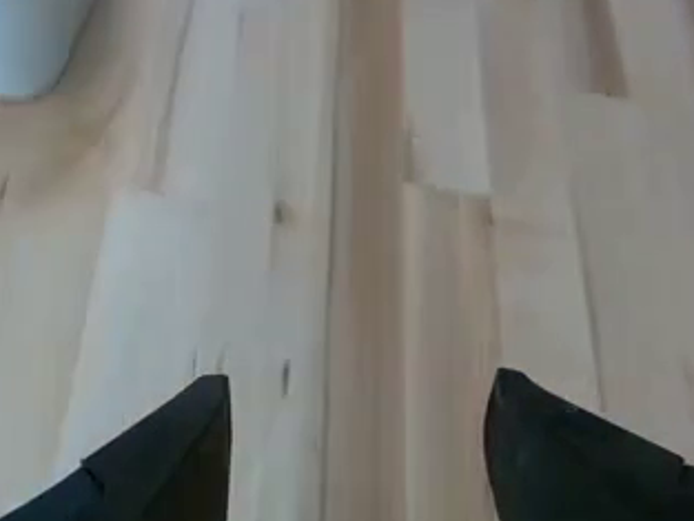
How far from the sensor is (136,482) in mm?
69

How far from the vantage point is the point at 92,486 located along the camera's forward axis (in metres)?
0.067

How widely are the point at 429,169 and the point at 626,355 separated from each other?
124 millimetres

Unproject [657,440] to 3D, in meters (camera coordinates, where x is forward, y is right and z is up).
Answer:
(0.315, 0.132, -0.077)

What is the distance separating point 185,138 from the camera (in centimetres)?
32.9

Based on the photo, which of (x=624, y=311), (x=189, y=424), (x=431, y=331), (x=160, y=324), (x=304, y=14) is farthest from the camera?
(x=304, y=14)

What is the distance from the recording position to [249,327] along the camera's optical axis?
29.2 cm

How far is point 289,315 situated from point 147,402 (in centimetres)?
6.8

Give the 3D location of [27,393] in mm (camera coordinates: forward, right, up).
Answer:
(256, -119, -49)

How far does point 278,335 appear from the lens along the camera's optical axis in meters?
0.294

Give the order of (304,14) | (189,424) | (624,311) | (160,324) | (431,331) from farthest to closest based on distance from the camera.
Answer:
(304,14), (624,311), (431,331), (160,324), (189,424)

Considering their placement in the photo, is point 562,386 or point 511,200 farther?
point 511,200

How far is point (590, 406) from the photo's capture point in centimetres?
31.4

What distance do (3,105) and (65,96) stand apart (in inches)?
1.08

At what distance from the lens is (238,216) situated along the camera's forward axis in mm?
316

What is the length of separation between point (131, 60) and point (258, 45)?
65 mm

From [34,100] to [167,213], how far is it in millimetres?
84

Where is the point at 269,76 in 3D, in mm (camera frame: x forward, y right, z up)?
(359, -39, 91)

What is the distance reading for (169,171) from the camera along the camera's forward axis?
318mm

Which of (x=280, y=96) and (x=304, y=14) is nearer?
(x=280, y=96)

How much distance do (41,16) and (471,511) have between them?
259 millimetres

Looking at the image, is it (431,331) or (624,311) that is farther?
(624,311)

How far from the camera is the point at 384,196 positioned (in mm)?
341
